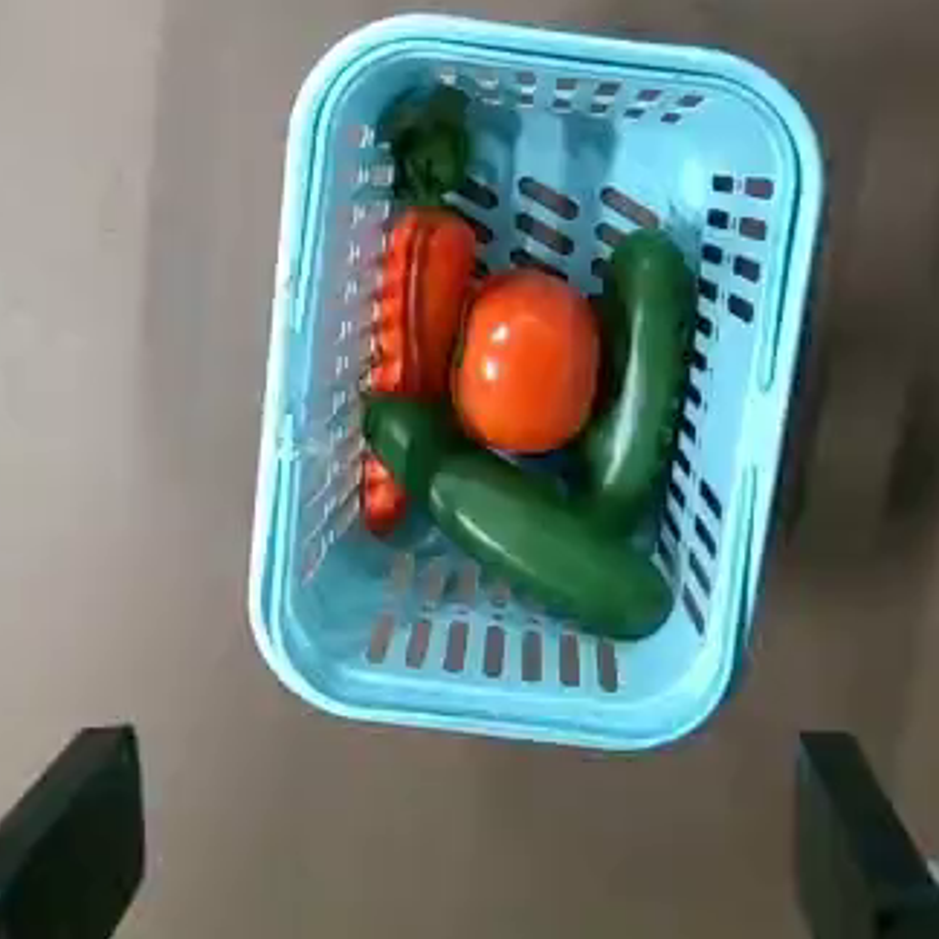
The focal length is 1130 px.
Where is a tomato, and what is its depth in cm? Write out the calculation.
Location: (526, 363)
Endpoints: (526, 270), (526, 453)
Size in the image = 453 - 270 = 183 px
Physical size ~ 8.4 cm
Distance from the camera = focal length * physical size / size in the image = 1130 * 8.4 / 183 = 51.9 cm
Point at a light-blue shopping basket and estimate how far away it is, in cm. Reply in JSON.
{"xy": [754, 517], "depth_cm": 43.9}
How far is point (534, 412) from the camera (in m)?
0.51
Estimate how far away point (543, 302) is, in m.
0.51
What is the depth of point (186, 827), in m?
0.62
